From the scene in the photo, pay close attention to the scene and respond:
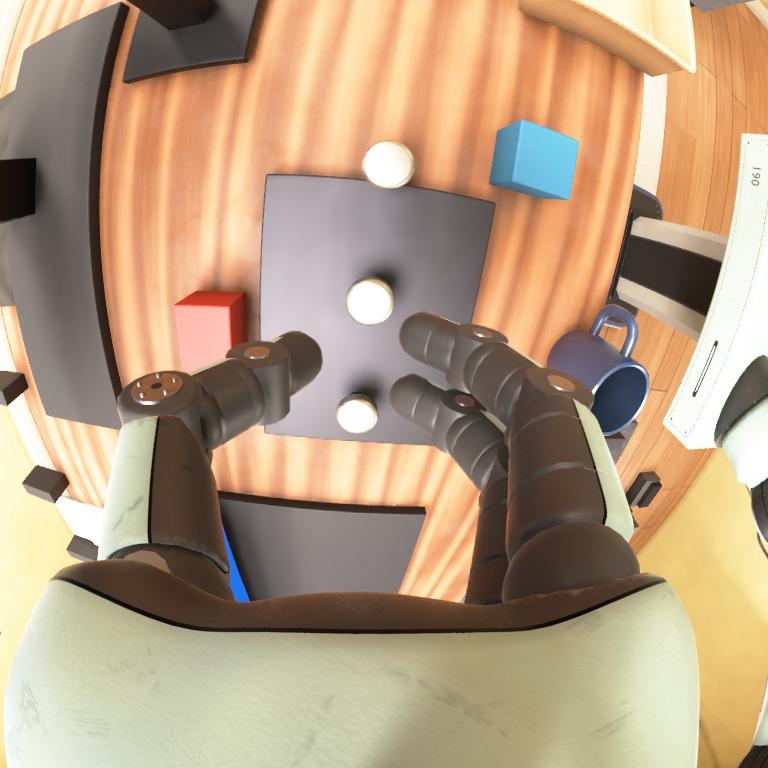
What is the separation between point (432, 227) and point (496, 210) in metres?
0.062

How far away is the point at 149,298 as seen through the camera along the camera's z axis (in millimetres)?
267

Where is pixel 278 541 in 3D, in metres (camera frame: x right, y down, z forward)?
(-0.143, 0.213, 0.420)

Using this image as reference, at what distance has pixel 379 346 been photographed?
293 mm

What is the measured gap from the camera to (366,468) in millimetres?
380

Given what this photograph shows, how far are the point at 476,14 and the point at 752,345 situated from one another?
548mm

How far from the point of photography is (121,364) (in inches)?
11.67

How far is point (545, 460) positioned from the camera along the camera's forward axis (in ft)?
0.212

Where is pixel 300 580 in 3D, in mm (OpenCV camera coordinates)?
(-132, 310, 476)

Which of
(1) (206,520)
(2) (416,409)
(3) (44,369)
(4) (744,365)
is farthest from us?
(4) (744,365)

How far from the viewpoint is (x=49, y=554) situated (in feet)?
4.546

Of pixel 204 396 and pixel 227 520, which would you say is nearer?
pixel 204 396

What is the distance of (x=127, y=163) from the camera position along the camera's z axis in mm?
202

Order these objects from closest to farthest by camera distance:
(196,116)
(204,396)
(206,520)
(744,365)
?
1. (206,520)
2. (204,396)
3. (196,116)
4. (744,365)

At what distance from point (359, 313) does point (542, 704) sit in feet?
0.799

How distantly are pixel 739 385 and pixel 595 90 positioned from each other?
0.454 metres

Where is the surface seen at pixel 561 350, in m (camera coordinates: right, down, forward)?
(0.170, -0.032, 0.301)

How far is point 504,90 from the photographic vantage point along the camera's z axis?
20.0 cm

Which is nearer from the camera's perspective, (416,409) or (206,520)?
(206,520)

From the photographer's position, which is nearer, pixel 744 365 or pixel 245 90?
pixel 245 90

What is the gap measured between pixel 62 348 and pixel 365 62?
40.4 centimetres

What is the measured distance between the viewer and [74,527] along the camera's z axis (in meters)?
0.429

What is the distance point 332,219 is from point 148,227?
0.171 m
